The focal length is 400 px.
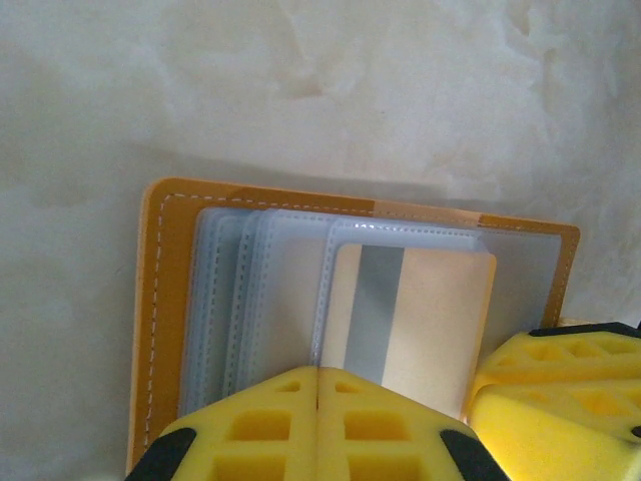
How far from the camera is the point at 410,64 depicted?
0.354ft

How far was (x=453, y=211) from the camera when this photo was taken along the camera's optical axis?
126mm

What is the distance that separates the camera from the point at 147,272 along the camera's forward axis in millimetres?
78

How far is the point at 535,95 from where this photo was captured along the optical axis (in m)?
0.139

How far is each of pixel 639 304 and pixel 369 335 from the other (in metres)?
0.215

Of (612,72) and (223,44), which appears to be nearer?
(223,44)

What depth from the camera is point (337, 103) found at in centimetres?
9.8

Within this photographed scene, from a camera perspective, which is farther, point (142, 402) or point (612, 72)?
point (612, 72)

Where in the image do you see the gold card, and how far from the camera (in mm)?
(421, 311), 106 mm

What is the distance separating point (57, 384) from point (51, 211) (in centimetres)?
3.4

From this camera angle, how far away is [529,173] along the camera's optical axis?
146mm

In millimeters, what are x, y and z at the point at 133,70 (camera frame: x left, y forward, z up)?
(34, 74, 33)

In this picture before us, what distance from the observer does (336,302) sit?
9.2 centimetres

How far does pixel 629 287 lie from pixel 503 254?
140 millimetres

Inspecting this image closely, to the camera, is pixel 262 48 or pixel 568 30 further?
pixel 568 30

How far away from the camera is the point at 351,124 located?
10.1 cm

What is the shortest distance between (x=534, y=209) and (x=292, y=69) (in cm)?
11.2

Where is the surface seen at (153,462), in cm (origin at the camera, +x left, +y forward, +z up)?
(2.2, 5.4, -3.0)
